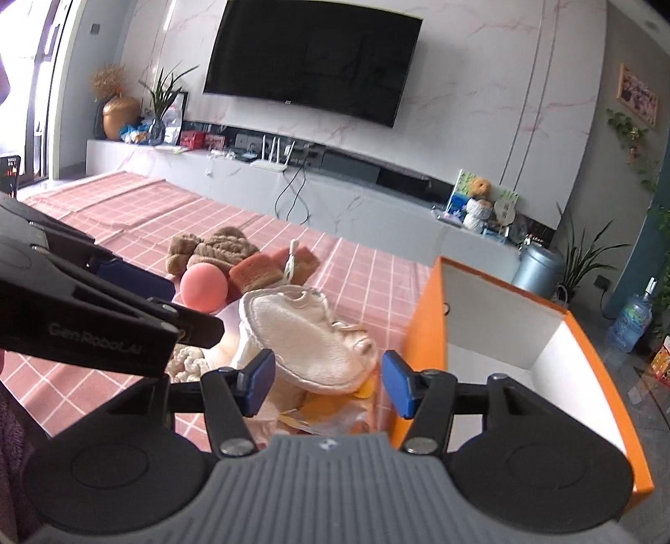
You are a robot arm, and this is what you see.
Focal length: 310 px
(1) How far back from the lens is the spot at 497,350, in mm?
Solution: 394 mm
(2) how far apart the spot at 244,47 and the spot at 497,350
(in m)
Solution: 1.962 m
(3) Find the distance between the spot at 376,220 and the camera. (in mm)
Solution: 1584 mm
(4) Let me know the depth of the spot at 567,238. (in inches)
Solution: 61.7 in
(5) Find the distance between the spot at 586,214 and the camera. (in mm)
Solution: 1467 mm
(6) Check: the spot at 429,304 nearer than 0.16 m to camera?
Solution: No
